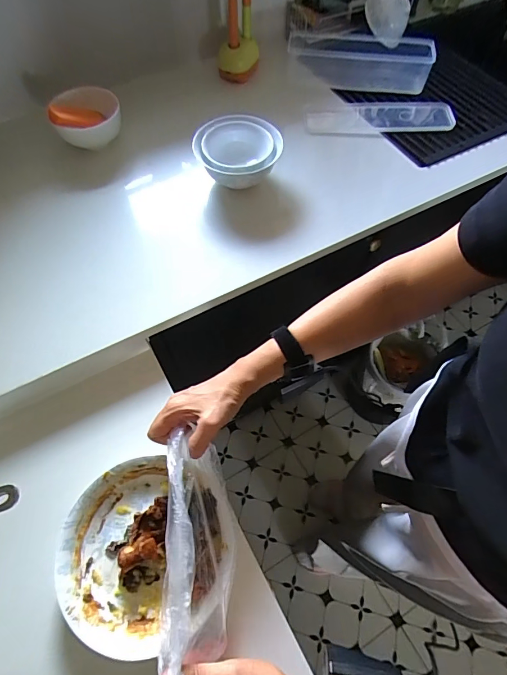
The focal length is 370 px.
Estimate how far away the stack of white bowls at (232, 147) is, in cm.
65.5
